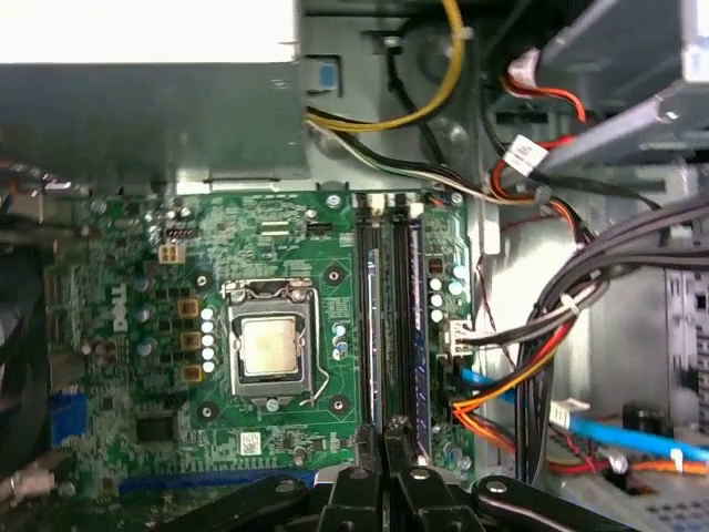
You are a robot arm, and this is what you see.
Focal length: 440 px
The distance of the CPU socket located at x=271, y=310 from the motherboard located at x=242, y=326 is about 2 cm.
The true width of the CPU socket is 5 cm.
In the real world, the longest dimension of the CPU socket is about 7 cm.
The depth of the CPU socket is 25 cm.
